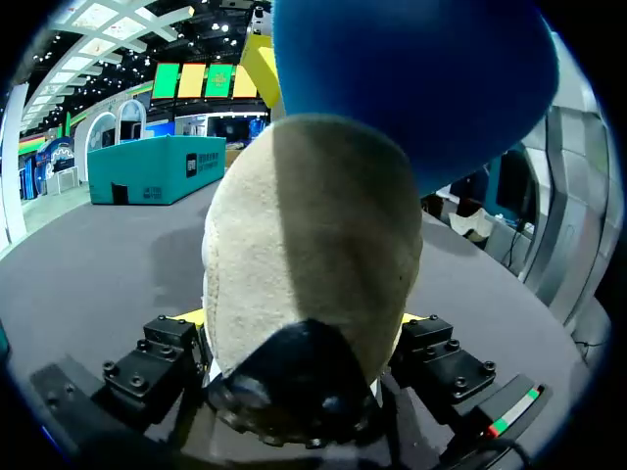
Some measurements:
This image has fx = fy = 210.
I need to know: is the point at (458,240) nearer the camera than the point at (209,169) is?
[a] Yes [b] No
Answer: [a] Yes
What's the range from the camera to the point at (167,115)?
[a] 6.977 m [b] 3.599 m [c] 1.856 m
Answer: [b] 3.599 m
camera to the point at (163,145) distance pls
[a] 0.169 m [b] 0.296 m [c] 0.519 m
Answer: [b] 0.296 m
